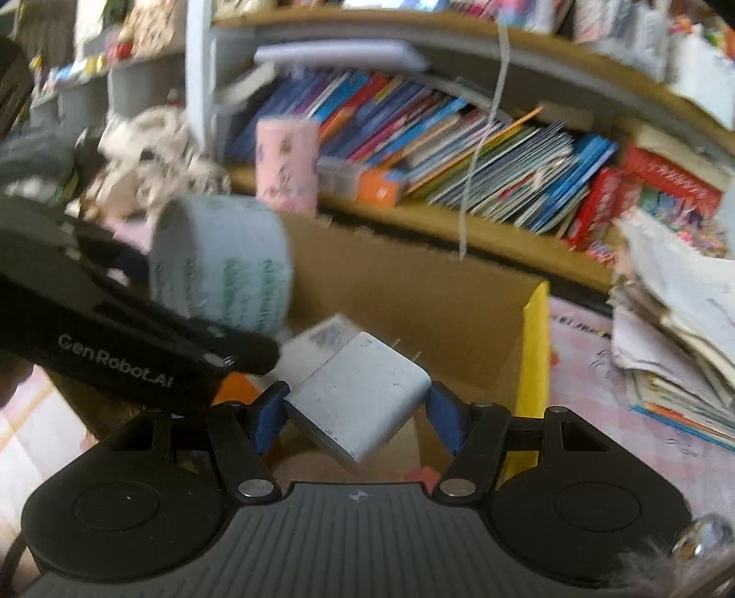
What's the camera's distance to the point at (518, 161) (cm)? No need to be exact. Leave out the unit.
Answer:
43
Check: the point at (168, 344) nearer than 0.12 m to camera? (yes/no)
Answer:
Yes.
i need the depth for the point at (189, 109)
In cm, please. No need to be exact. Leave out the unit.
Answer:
48
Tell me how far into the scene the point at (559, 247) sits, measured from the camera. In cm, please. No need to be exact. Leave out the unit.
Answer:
46
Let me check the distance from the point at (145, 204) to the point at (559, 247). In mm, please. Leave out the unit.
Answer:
680
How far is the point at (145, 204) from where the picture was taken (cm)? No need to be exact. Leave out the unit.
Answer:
49
